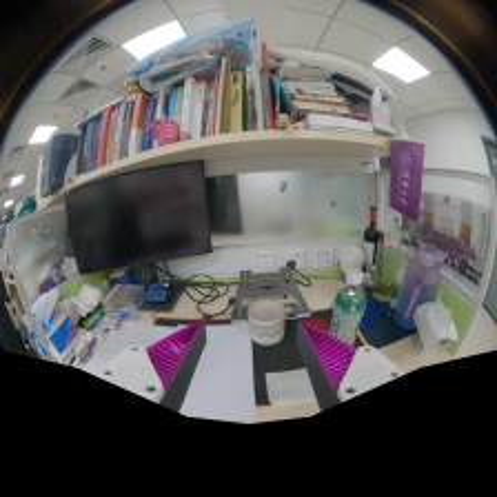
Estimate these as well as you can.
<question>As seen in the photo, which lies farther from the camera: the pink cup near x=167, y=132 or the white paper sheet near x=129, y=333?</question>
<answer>the white paper sheet</answer>
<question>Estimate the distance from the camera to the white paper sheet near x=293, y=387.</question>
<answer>~11.6 inches</answer>
